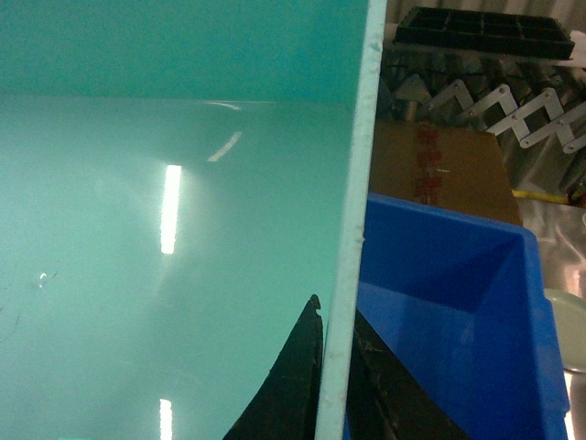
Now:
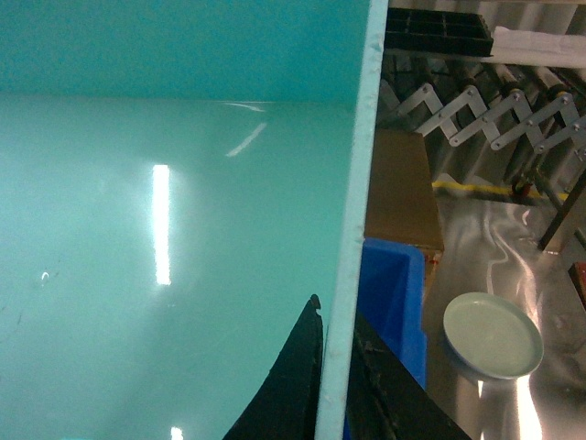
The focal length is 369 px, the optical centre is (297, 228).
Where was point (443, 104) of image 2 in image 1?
[518, 106]
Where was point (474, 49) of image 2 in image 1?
[554, 52]
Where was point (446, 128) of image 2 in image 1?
[518, 130]
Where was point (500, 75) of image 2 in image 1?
[577, 79]
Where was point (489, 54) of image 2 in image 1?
[568, 57]
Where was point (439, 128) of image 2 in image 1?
[510, 129]
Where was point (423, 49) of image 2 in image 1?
[499, 50]
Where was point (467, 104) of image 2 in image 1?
[543, 107]
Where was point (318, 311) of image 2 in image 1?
on the gripper
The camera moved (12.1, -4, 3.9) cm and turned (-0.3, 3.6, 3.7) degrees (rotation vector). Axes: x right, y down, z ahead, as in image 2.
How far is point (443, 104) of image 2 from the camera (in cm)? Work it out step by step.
Same point in image 1: (518, 106)
Lens distortion: small
With the camera's turn undone = (518, 106) rotated by (0.3, -3.6, -3.7) degrees = (480, 95)
Shift in x = 480 − 443 = 37 px
Pixels from centre = 480 − 297 = 183 px
Depth = (focal length × move right − pixels from centre × move ahead) / shift = (369 × 12.1 − 183 × 3.9) / 37 = (4464.9 − 713.7) / 37 = 3751.2 / 37 = 101.4 cm
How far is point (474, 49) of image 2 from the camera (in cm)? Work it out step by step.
Same point in image 1: (554, 52)
Lens distortion: small
With the camera's turn undone = (554, 52) rotated by (0.3, -3.6, -3.7) degrees = (510, 42)
Shift in x = 510 − 474 = 36 px
Pixels from centre = 510 − 297 = 213 px
Depth = (focal length × move right − pixels from centre × move ahead) / shift = (369 × 12.1 − 213 × 3.9) / 36 = (4464.9 − 830.7) / 36 = 3634.2 / 36 = 100.9 cm
